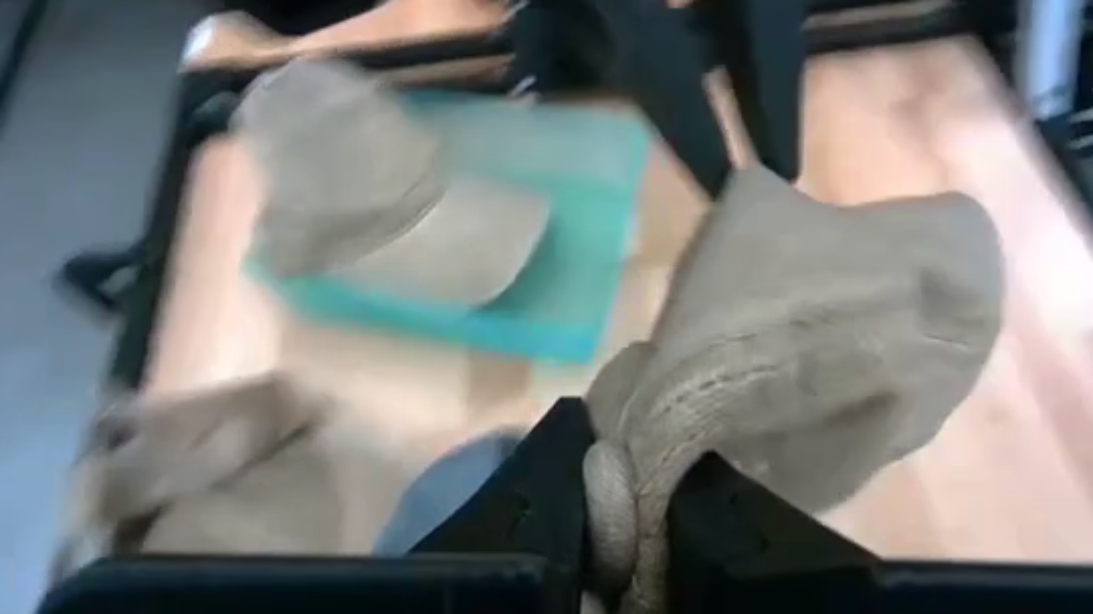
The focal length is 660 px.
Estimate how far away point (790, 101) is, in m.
0.136
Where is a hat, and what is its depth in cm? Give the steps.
Location: (394, 225)
Edge pixels: (237, 115), (493, 295)
Span in pixels = √((493 − 237)² + (295 − 115)²) = 313 px
Real span ≈ 21.2 cm
Depth = focal length × real span ÷ span in pixels = 660 × 21.2 ÷ 313 = 44.7 cm
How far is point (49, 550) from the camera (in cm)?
130.1
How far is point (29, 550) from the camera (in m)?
1.305
